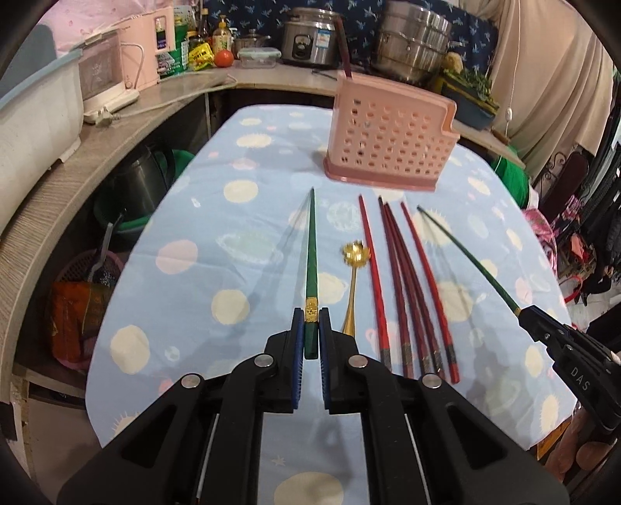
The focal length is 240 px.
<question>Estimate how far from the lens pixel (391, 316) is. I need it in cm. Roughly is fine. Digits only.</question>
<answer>21</answer>
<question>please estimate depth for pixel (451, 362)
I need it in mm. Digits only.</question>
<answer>183</answer>
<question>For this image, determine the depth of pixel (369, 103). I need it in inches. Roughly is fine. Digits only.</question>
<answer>9</answer>
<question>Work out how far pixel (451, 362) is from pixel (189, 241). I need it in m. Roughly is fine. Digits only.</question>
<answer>0.30</answer>
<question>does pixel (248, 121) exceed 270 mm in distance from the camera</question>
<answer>yes</answer>
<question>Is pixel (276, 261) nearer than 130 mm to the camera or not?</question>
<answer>no</answer>
